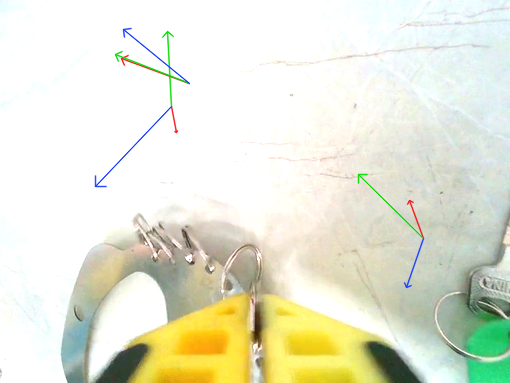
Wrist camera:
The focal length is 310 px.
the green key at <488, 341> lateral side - right
